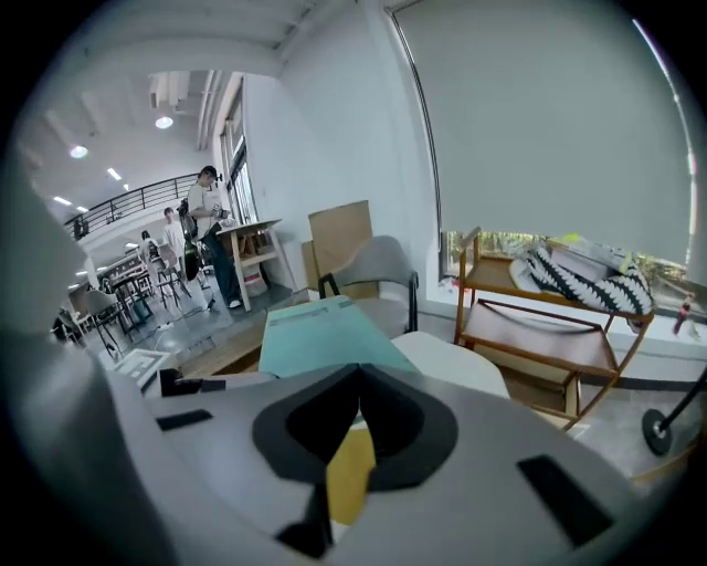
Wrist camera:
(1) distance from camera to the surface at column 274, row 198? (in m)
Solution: Approximately 1.74m
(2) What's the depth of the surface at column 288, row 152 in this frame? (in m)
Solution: Approximately 1.29m
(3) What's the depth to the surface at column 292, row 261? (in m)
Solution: Approximately 1.60m
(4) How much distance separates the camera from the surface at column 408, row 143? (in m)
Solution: Approximately 0.69m
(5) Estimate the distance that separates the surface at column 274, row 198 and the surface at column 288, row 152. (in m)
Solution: Approximately 0.61m
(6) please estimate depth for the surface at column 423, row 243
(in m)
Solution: Approximately 0.86m
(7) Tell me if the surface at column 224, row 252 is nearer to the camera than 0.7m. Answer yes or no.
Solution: No
